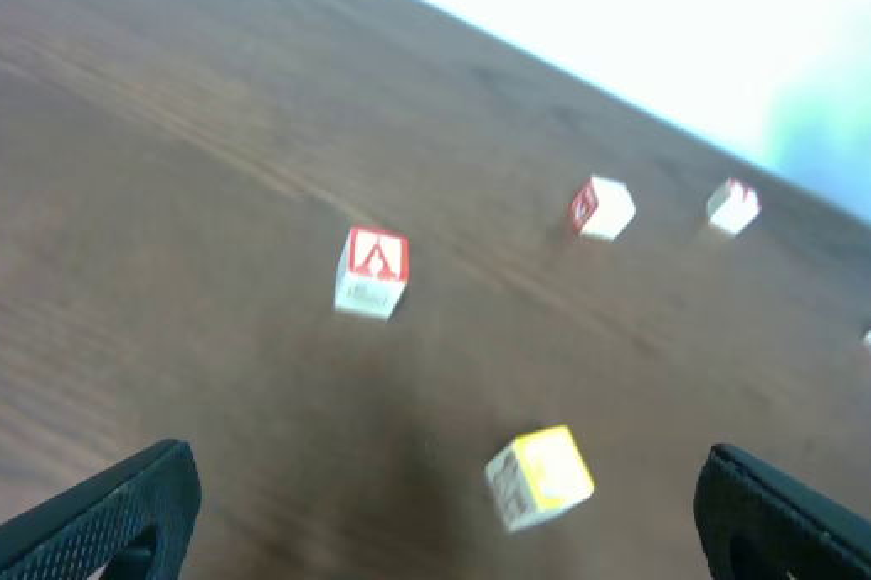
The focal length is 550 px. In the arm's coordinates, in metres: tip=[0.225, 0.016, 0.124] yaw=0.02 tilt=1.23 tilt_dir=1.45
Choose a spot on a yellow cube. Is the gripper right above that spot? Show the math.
Yellow cube: pixel (540, 476)
Going straight down, the gripper lands: below the picture
Gap right in the picture ≈ 0.085 m
Gap up in the picture ≈ 0.053 m
Picture right, in the arm's axes = (cos(yaw), sin(yaw)) = (cos(0.02), sin(0.02)) = (1.000, 0.020)
Picture up, in the arm's axes = (-sin(yaw), cos(yaw)) = (-0.020, 1.000)
Move = gap right × picture right + gap up × picture up = 0.085 × (1.000, 0.020) + 0.053 × (-0.020, 1.000) = (0.084, 0.055) m
Target = tip + move = (0.225, 0.016) + (0.084, 0.055) = (0.309, 0.071) m
Distance to move = √(0.084² + 0.055²) = 0.100 m
Lined up (within 0.02 m)? 0.100 ≥ 0.02, so no
